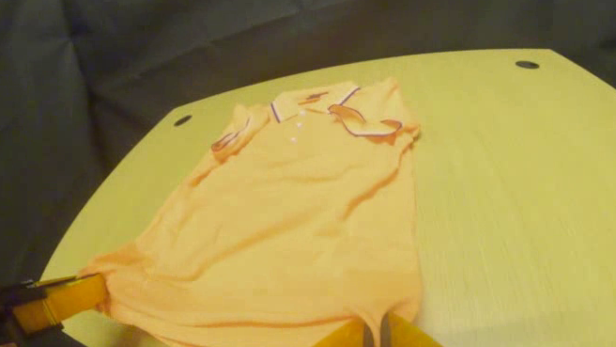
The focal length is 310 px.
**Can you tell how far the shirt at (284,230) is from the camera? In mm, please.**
310mm

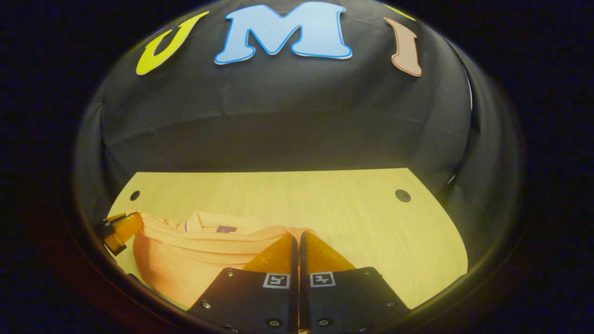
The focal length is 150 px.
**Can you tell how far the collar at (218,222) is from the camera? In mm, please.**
246mm

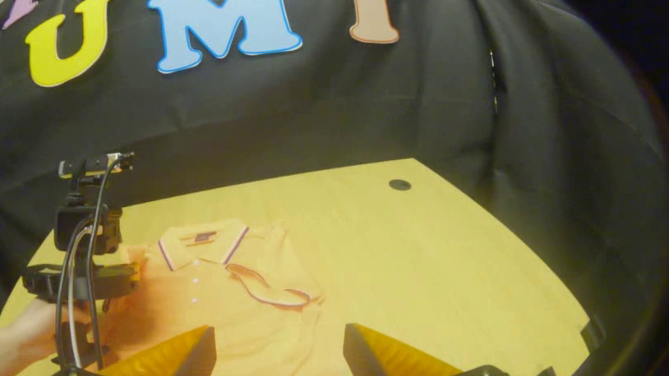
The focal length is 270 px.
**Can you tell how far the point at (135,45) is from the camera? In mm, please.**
408mm

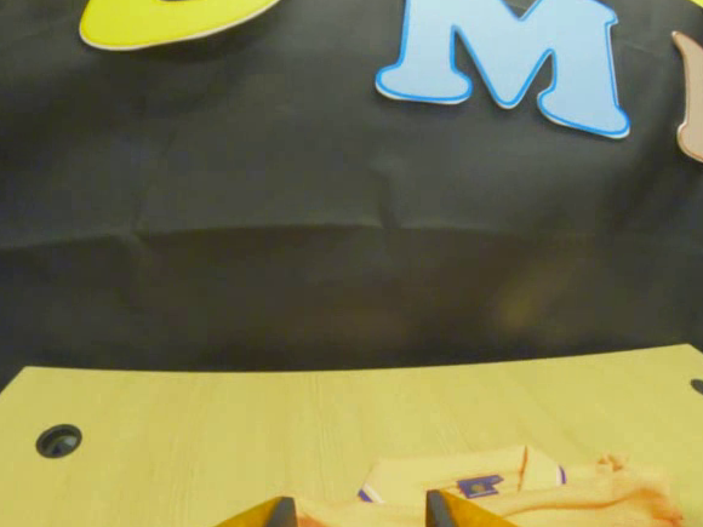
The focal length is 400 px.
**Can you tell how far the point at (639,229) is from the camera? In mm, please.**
491mm

